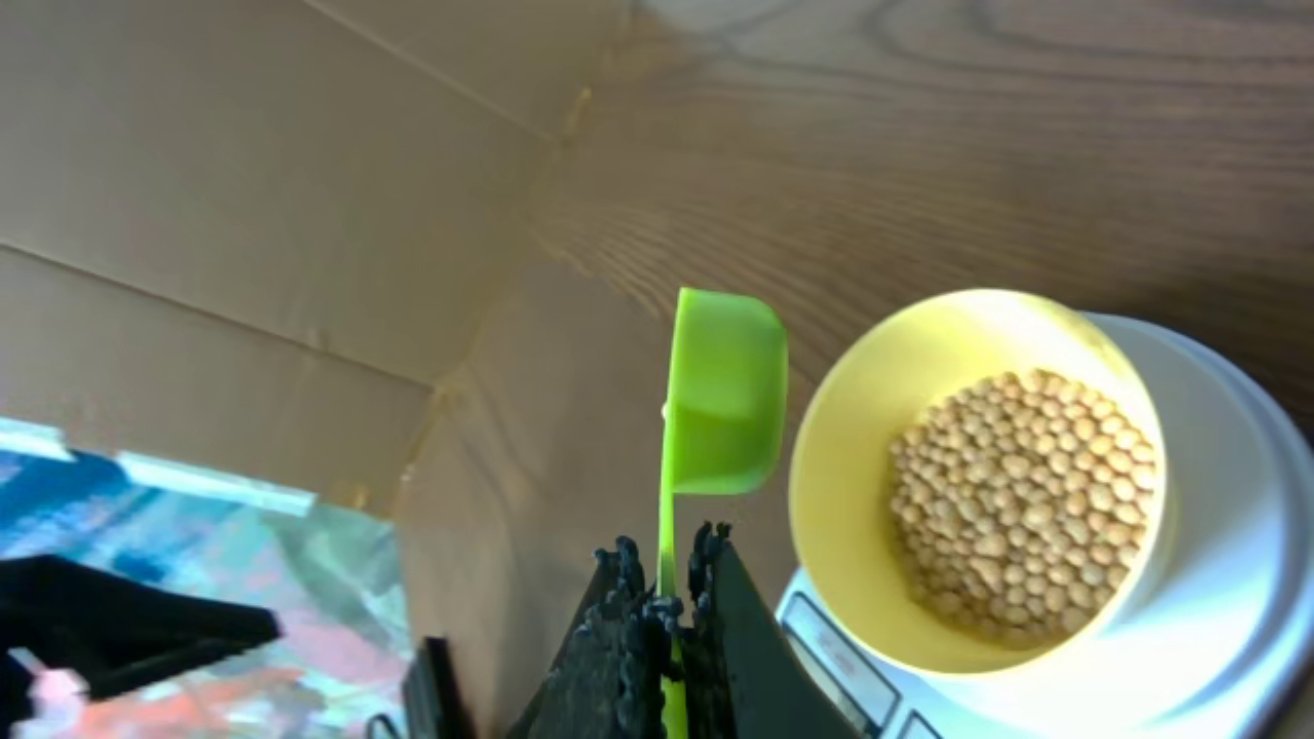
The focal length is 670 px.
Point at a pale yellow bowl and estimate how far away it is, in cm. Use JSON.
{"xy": [974, 335], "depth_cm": 23.1}
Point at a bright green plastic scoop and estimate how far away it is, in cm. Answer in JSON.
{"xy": [727, 382], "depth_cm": 12.2}
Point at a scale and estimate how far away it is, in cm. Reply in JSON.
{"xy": [1187, 670], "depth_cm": 17.9}
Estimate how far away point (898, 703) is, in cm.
25.3
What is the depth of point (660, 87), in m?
0.706
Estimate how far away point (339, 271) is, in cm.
84.7
